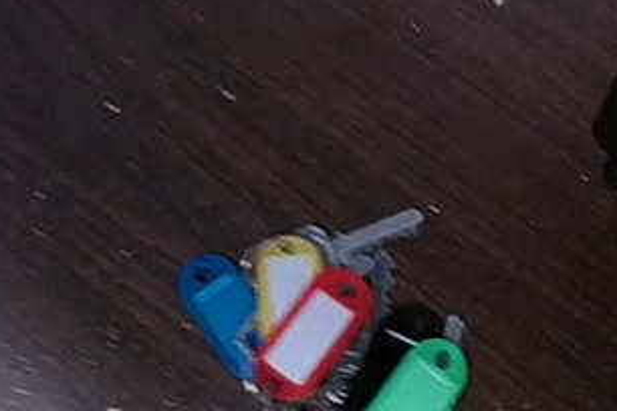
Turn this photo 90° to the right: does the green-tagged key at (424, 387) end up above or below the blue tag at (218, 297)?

below

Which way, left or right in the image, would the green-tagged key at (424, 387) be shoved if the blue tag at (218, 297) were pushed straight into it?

right

